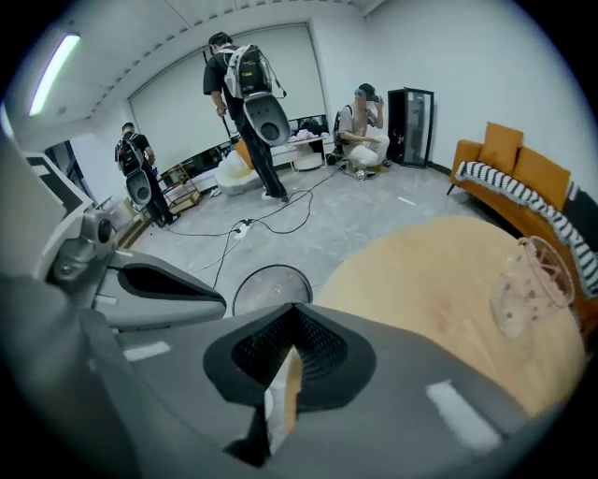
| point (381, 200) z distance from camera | 41.7 inches |
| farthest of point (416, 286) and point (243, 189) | point (243, 189) |
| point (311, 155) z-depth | 78.4 inches |
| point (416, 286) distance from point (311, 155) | 88.8 inches |
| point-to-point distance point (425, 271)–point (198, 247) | 55.3 inches |
